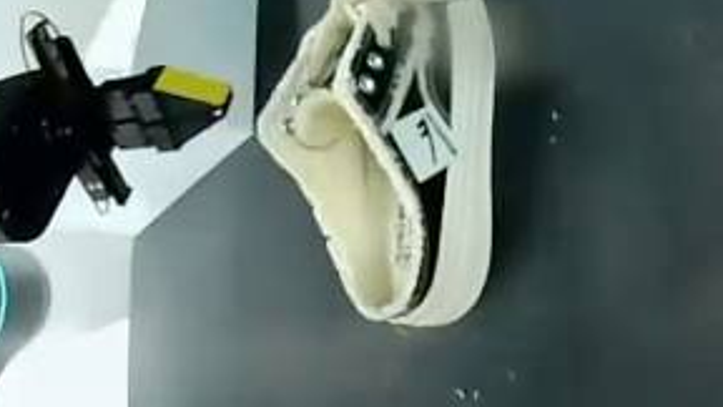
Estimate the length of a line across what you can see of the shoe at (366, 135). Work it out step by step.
True size ≈ 13.6 cm
Edges: (257, 134), (490, 138)
Size in pixels = √((490 - 257)² + (138 - 134)²) = 233 px
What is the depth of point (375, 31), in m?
0.28
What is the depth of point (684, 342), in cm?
19.4
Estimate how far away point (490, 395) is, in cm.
27.4
